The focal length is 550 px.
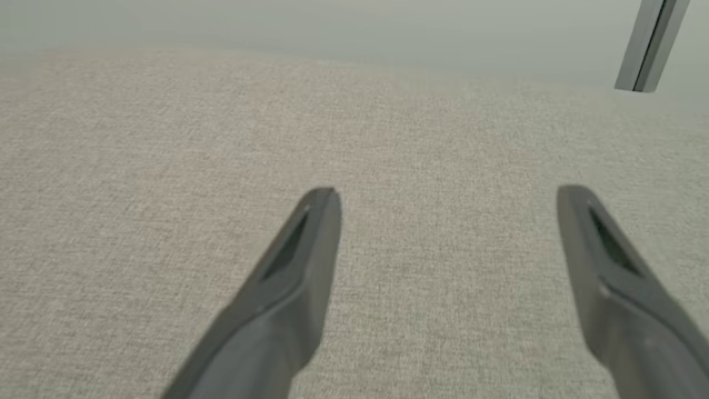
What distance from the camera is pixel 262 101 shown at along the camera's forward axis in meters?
0.392

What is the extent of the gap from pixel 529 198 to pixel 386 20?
0.458 m

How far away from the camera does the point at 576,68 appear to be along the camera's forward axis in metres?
0.688

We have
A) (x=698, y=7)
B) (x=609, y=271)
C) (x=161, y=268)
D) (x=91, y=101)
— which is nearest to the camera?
(x=609, y=271)

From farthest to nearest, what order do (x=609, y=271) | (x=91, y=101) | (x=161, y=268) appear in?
(x=91, y=101) → (x=161, y=268) → (x=609, y=271)

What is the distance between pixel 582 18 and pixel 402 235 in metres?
0.522

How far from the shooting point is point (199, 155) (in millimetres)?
333

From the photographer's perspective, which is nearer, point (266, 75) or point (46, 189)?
point (46, 189)

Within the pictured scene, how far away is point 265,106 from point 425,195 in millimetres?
144

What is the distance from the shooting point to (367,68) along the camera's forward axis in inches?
18.20

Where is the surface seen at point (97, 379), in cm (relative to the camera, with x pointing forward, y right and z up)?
(22.2, -9.0, -6.3)

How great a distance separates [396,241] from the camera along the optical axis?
0.885 feet

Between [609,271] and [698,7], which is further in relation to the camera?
[698,7]

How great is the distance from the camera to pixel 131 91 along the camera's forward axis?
403 millimetres

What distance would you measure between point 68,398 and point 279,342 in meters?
0.165

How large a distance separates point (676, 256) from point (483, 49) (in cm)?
49.1

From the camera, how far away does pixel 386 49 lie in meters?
0.711

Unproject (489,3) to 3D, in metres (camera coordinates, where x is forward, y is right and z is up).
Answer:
(0.653, 0.166, 0.246)

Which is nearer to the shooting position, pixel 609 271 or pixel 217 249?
pixel 609 271

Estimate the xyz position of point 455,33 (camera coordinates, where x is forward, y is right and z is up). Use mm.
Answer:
(684, 127, 214)

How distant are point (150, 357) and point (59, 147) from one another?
0.562ft

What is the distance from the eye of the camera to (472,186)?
304 millimetres

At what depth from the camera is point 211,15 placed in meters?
0.715
